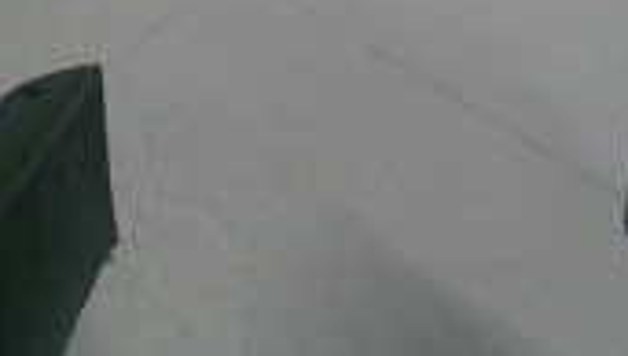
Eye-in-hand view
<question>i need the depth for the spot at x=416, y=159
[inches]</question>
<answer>It's roughly 6.0 in from the lens.</answer>
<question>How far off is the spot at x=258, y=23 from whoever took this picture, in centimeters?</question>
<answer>About 16.6 cm from the camera.</answer>
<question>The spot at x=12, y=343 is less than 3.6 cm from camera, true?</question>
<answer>Nope</answer>
